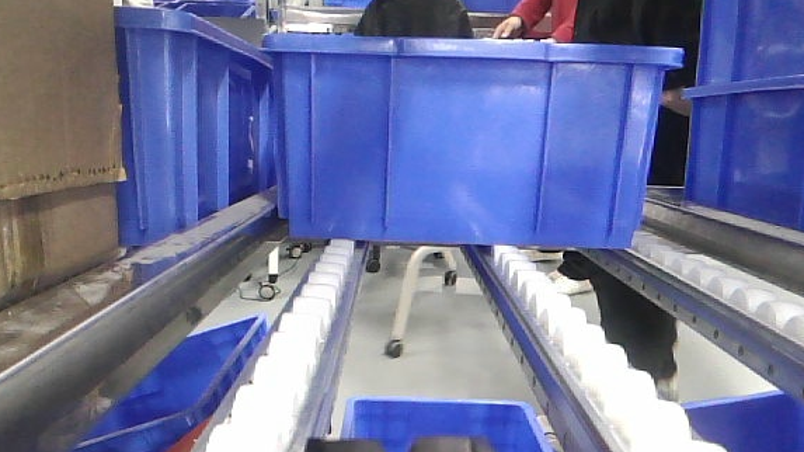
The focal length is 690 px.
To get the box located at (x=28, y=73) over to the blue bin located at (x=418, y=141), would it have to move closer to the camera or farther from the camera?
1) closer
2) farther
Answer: 2
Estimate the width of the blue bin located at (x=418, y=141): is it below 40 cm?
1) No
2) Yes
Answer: 2
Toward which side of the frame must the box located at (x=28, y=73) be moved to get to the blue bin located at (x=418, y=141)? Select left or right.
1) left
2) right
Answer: 2
